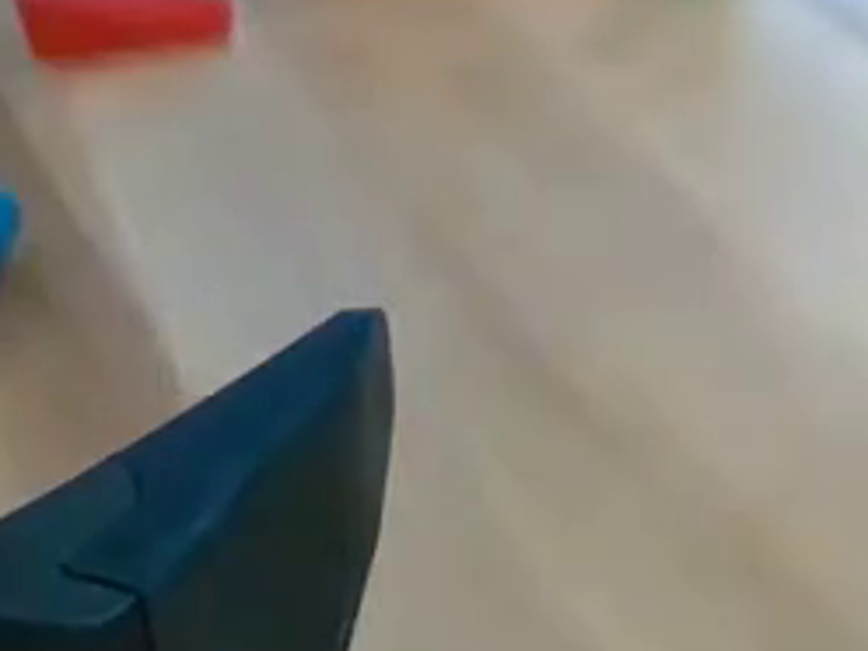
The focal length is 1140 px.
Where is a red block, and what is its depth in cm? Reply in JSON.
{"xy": [103, 12], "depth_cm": 34.9}
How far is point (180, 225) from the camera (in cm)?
29.1
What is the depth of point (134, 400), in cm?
24.5
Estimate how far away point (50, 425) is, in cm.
24.0
